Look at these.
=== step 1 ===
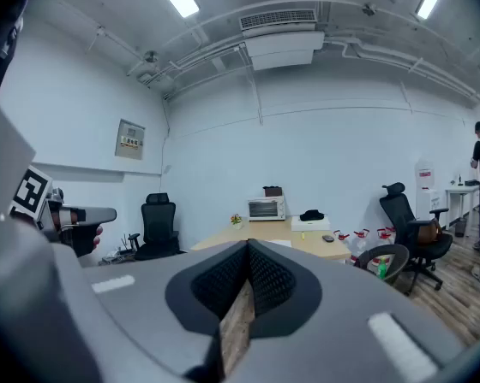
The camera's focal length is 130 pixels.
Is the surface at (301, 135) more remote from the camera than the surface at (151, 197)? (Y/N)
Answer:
N
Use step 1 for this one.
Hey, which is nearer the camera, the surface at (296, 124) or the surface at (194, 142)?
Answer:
the surface at (296, 124)
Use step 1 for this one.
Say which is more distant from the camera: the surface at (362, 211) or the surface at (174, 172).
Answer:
the surface at (174, 172)
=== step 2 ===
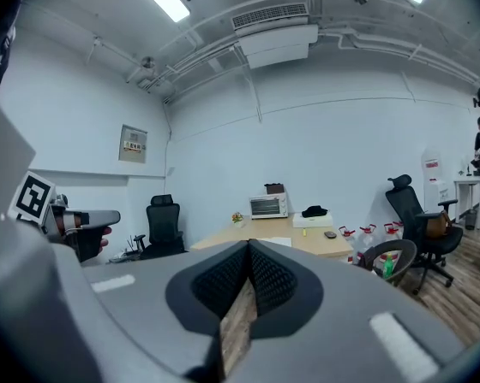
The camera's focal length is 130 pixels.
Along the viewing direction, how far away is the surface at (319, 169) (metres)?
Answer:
about 1.36 metres
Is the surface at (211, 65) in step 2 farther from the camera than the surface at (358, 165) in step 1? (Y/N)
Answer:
Y
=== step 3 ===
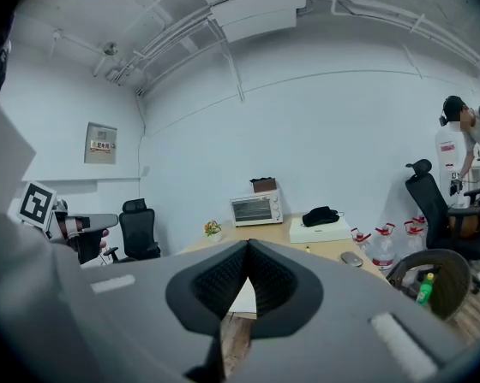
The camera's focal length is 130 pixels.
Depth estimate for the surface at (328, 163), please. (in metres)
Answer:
about 1.00 metres
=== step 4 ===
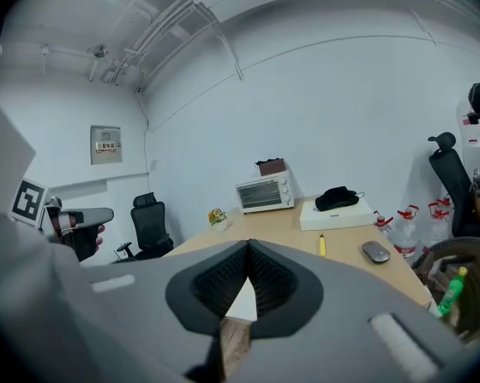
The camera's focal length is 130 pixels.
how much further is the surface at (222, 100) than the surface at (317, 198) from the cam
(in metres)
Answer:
about 0.52 metres
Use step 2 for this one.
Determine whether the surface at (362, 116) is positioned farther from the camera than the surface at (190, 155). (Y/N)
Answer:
N
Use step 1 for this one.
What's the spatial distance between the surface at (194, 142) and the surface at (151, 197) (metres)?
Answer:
about 1.11 metres
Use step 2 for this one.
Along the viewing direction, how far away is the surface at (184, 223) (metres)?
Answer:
about 2.23 metres
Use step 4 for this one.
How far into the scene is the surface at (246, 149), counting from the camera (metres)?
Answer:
about 1.17 metres
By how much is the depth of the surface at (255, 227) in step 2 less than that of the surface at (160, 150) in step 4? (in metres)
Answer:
0.59 metres
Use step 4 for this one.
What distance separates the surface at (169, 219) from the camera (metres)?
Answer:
about 2.02 metres
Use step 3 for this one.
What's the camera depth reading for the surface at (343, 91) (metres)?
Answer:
about 0.83 metres
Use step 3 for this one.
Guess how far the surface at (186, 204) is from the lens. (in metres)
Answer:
about 1.62 metres
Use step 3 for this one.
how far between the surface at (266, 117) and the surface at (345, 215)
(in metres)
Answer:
about 1.24 metres
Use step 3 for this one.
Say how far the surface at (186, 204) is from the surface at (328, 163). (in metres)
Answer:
about 1.67 metres
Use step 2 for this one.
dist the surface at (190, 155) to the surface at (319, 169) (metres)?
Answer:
about 1.97 metres
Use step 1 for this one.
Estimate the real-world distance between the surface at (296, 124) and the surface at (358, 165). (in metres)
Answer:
about 0.97 metres
